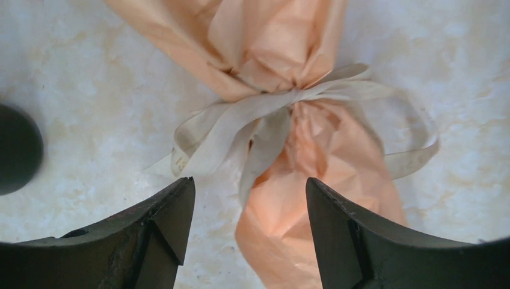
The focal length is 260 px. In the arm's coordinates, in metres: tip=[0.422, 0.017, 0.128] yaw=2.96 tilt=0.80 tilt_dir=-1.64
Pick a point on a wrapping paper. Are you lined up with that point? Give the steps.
Wrapping paper: pixel (255, 46)
Going straight down, the gripper lands at: (258, 165)
Gap right in the picture ~ -0.004 m
Gap up in the picture ~ 0.098 m
Picture right, in the arm's axes = (cos(yaw), sin(yaw)) = (cos(2.96), sin(2.96)) = (-0.984, 0.181)
Picture up, in the arm's axes = (-sin(yaw), cos(yaw)) = (-0.181, -0.984)
Move = gap right * picture right + gap up * picture up = -0.004 * (-0.984, 0.181) + 0.098 * (-0.181, -0.984) = (-0.014, -0.097) m
New position = tip + move = (0.422, 0.017) + (-0.014, -0.097) = (0.408, -0.080) m
Length of the move = sqrt((-0.014)**2 + (-0.097)**2) = 0.098 m
Lined up (within 0.02 m)? 0.098 >= 0.02, so no
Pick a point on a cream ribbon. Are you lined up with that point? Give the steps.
Cream ribbon: pixel (218, 129)
Going straight down, the gripper lands at: (258, 165)
Gap right in the picture ~ -0.036 m
Gap up in the picture ~ 0.029 m
Picture right, in the arm's axes = (cos(yaw), sin(yaw)) = (cos(2.96), sin(2.96)) = (-0.984, 0.181)
Picture up, in the arm's axes = (-sin(yaw), cos(yaw)) = (-0.181, -0.984)
Move = gap right * picture right + gap up * picture up = -0.036 * (-0.984, 0.181) + 0.029 * (-0.181, -0.984) = (0.030, -0.035) m
New position = tip + move = (0.422, 0.017) + (0.030, -0.035) = (0.452, -0.018) m
Length of the move = sqrt(0.030**2 + (-0.035)**2) = 0.046 m
Lined up (within 0.02 m)? 0.046 >= 0.02, so no
